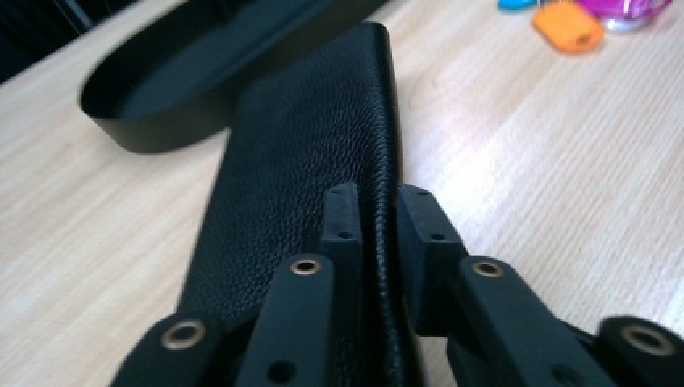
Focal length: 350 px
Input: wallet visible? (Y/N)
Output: Y.
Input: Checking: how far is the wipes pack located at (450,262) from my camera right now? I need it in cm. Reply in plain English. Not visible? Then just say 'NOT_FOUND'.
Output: NOT_FOUND
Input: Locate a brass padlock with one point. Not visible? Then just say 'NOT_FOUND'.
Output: NOT_FOUND
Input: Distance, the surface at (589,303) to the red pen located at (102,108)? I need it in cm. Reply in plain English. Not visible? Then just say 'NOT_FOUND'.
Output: NOT_FOUND
